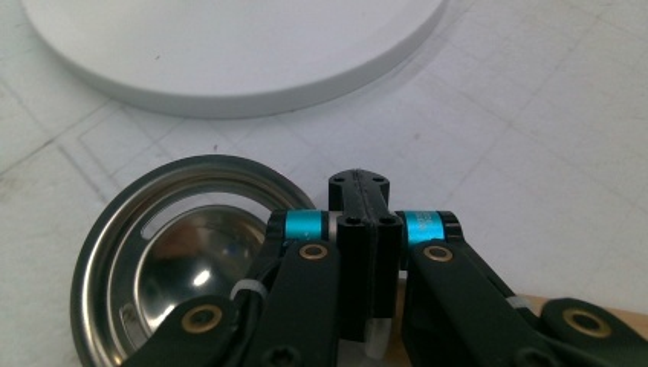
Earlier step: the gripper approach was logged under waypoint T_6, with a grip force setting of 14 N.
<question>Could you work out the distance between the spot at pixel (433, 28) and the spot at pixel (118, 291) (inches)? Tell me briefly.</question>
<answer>~6 inches</answer>
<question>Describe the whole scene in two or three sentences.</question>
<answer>A black robot gripper with bright blue metallic parts reaches in from the bottom of the view over a pale, faintly marked surface. A shiny round metal dish sits to the left, partly hidden by the gripper. The rounded edge of a white object is visible at the top.</answer>
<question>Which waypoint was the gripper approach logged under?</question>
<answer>Waypoint T_6</answer>
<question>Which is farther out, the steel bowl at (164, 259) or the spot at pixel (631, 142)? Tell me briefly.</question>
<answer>The spot at pixel (631, 142) is more distant.</answer>
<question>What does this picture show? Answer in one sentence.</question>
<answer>It shows a black robot gripper beside a shiny metal dish on a pale surface, with part of a round white object behind them.</answer>
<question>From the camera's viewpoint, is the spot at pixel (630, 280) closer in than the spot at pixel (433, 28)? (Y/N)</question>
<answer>Y.</answer>
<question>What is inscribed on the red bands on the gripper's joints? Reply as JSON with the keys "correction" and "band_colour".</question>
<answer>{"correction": "The bands on the gripper's joints are not red, and no inscription on them can be read clearly.", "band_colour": "blue"}</answer>
